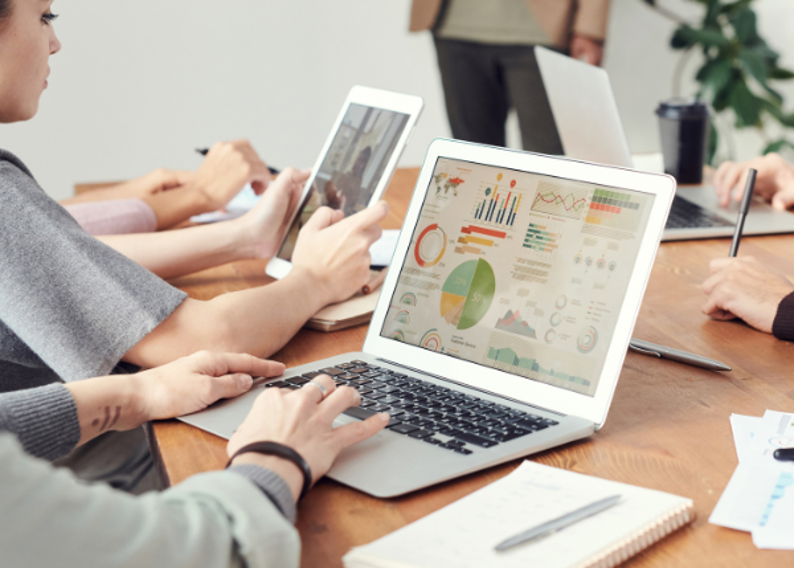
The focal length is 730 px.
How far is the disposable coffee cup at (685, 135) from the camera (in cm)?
161.6
